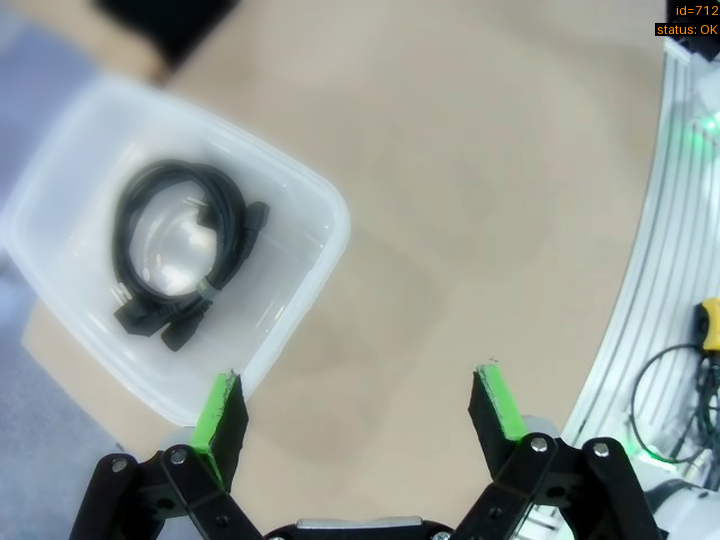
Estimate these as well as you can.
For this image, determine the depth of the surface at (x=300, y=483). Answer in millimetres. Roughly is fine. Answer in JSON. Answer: {"result_mm": 354}
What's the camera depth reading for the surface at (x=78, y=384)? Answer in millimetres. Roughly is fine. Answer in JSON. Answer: {"result_mm": 380}
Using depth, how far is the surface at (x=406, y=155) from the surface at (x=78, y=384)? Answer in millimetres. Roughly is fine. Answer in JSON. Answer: {"result_mm": 452}
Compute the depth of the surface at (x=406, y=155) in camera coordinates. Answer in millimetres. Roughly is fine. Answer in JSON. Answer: {"result_mm": 416}
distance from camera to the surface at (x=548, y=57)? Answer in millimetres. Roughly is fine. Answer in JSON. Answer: {"result_mm": 440}
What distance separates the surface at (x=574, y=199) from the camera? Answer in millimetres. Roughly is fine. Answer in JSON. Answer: {"result_mm": 400}
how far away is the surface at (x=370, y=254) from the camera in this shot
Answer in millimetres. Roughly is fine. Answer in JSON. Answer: {"result_mm": 396}
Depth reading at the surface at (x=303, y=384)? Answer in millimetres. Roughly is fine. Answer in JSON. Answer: {"result_mm": 373}
